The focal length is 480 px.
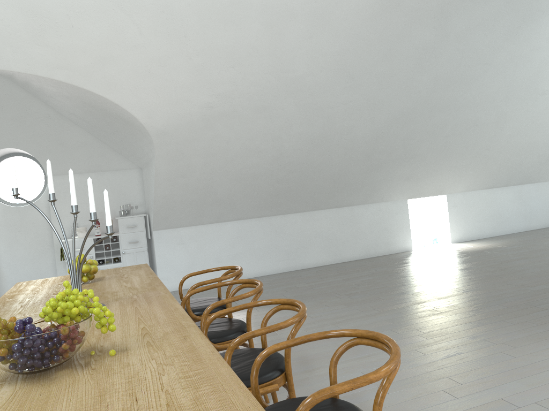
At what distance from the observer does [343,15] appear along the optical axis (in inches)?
189

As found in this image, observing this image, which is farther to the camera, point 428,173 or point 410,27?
point 428,173

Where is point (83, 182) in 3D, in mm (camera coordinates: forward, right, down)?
(7229, -2907, -130)

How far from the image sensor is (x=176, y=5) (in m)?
4.19

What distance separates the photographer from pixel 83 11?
13.1 feet

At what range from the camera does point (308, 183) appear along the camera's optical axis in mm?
7041

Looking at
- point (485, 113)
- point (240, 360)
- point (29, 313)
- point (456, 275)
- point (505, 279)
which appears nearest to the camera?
point (240, 360)

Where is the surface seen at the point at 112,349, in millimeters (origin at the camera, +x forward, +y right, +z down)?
(1687, -574, 564)

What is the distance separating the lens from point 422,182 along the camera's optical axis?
8.04 meters

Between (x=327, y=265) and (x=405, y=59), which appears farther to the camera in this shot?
(x=327, y=265)

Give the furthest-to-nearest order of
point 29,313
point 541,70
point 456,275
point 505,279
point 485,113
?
point 485,113 → point 541,70 → point 456,275 → point 505,279 → point 29,313

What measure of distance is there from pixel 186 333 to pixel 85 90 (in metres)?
3.54

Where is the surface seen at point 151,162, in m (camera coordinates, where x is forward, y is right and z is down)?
(6.09, -1.58, -0.37)

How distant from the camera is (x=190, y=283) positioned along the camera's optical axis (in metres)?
7.02

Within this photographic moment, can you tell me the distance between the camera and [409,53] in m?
5.50

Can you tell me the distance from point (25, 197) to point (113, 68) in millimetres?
38679

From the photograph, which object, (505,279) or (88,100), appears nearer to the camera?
(88,100)

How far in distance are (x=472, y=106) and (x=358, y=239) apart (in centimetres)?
276

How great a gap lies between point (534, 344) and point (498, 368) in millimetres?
543

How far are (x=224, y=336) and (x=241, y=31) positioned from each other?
2.99 meters

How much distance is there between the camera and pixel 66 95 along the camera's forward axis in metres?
5.14

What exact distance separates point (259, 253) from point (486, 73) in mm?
4100

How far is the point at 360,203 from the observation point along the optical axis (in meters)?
7.99
